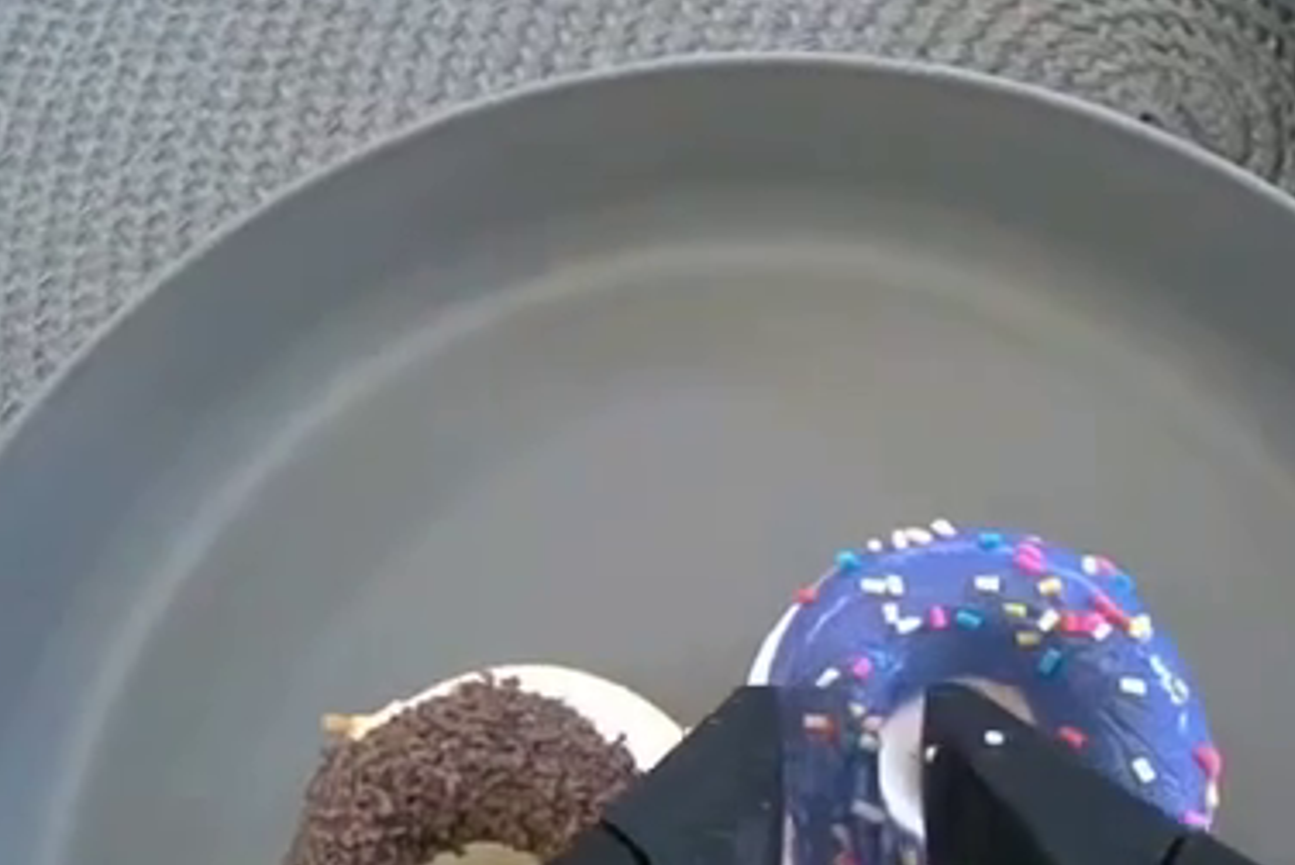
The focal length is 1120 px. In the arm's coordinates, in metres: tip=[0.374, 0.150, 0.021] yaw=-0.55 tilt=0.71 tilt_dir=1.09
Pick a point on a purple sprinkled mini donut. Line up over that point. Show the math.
Purple sprinkled mini donut: at (1055, 659)
Spot straight below the gripper: (822, 741)
Gap right in the image ≈ 0.023 m
Gap up in the image ≈ 0.007 m
Image right, in the arm's axes = (cos(yaw), sin(yaw)) = (cos(-0.55), sin(-0.55)) = (0.853, -0.523)
Image up, in the arm's axes = (-sin(yaw), cos(yaw)) = (0.523, 0.853)
Move = gap right * image right + gap up * image up = 0.023 * (0.853, -0.523) + 0.007 * (0.523, 0.853) = (0.023, -0.006) m
Goal = tip + move = (0.374, 0.150) + (0.023, -0.006) = (0.397, 0.144) m
Distance to move = sqrt(0.023^2 + (-0.006)^2) = 0.024 m
Lined up before the move (within 0.02 m)? 0.024 >= 0.02, so no
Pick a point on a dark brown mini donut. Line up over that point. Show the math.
Dark brown mini donut: at (435, 801)
Spot straight below the gripper: (822, 741)
Gap right in the image ≈ -0.037 m
Gap up in the image ≈ -0.006 m
Image right, in the arm's axes = (cos(yaw), sin(yaw)) = (cos(-0.55), sin(-0.55)) = (0.853, -0.523)
Image up, in the arm's axes = (-sin(yaw), cos(yaw)) = (0.523, 0.853)
Move = gap right * image right + gap up * image up = -0.037 * (0.853, -0.523) + (-0.006) * (0.523, 0.853) = (-0.035, 0.014) m
Goal = tip + move = (0.374, 0.150) + (-0.035, 0.014) = (0.339, 0.164) m
Distance to move = sqrt((-0.035)^2 + 0.014^2) = 0.038 m
Lined up before the move (within 0.02 m)? 0.038 >= 0.02, so no
